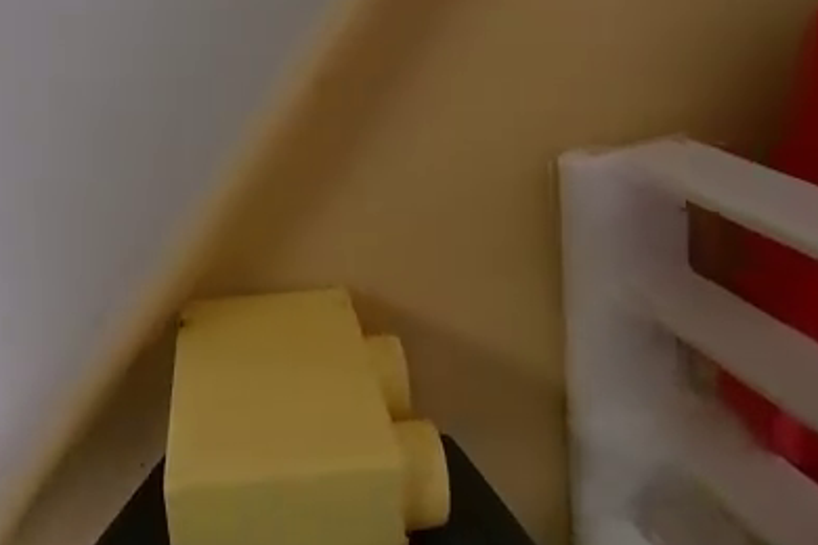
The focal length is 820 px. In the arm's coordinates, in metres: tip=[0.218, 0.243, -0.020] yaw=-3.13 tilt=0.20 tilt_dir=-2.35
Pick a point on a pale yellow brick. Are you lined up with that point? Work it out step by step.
Pale yellow brick: pixel (284, 514)
Spot straight below the gripper: (305, 482)
Gap right in the image ≈ -0.005 m
Gap up in the image ≈ 0.018 m, after correcting for the viewing angle (in raw pixels, the point is below the landing spot)
Image right, in the arm's axes = (cos(yaw), sin(yaw)) = (cos(-3.13), sin(-3.13)) = (-1.000, -0.012)
Image up, in the arm's axes = (-sin(yaw), cos(yaw)) = (0.012, -1.000)
Move = gap right · image right + gap up · image up = -0.005 · (-1.000, -0.012) + 0.018 · (0.012, -1.000) = (0.005, -0.018) m
Target = tip + move = (0.218, 0.243) + (0.005, -0.018) = (0.223, 0.225) m
Distance to move = √(0.005² + (-0.018)²) = 0.019 m
Lined up (within 0.02 m)? 0.019 < 0.02, so yes
